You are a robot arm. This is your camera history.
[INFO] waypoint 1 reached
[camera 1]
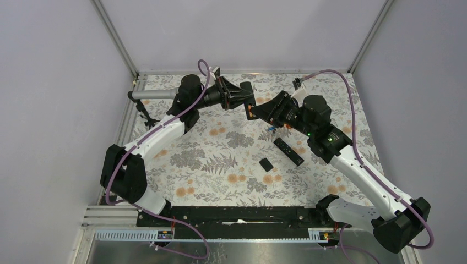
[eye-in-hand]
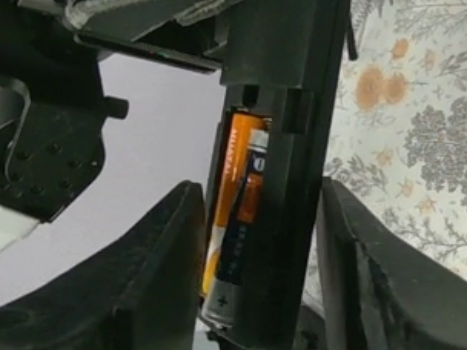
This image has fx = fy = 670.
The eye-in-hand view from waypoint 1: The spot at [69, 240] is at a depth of 0.823 m.
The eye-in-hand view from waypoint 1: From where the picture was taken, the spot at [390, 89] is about 0.629 m away.
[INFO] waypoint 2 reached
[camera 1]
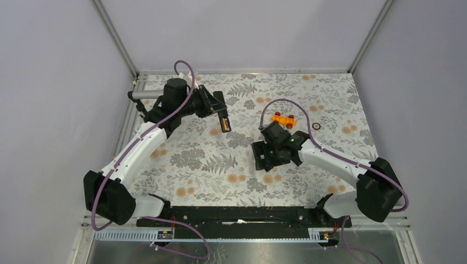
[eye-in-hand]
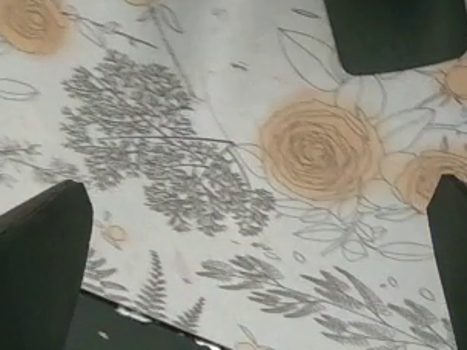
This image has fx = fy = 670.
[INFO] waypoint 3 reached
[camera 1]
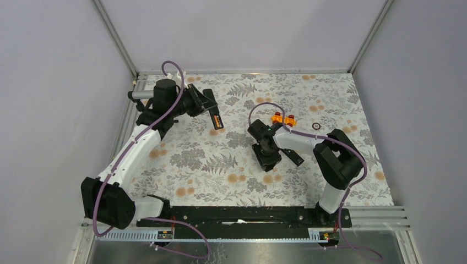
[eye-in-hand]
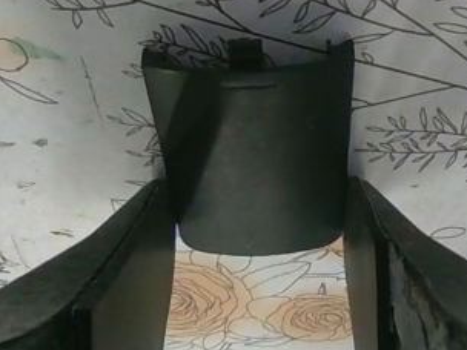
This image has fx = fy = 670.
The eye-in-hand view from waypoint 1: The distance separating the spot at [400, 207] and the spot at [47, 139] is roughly 0.372 m.
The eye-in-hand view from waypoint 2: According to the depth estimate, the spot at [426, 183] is 0.216 m from the camera.
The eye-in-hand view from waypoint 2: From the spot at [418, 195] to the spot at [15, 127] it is 0.146 m.
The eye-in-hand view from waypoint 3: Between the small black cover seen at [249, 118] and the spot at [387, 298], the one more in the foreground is the spot at [387, 298].
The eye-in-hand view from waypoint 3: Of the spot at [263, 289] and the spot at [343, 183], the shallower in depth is the spot at [343, 183].
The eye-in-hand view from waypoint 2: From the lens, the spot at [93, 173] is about 0.251 m away.
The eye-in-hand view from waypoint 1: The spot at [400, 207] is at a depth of 0.600 m.
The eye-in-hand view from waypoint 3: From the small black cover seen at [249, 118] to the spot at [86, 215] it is 0.054 m.
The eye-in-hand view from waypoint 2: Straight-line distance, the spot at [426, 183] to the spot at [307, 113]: 0.045 m.
